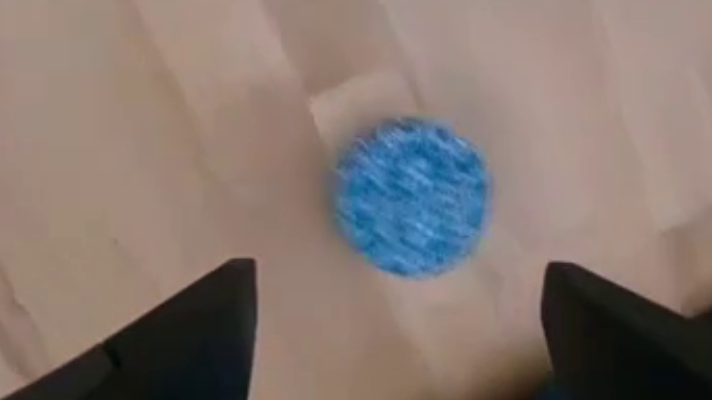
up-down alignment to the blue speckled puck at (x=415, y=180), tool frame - 1.5 inches down
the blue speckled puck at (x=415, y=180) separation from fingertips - 6.0 inches
